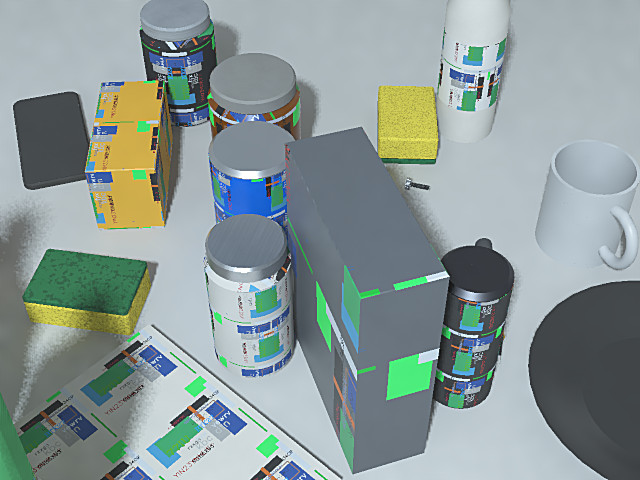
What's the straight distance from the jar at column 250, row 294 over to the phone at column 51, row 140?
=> 0.378m
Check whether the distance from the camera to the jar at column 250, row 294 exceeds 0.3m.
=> yes
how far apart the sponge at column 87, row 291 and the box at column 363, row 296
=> 0.310m
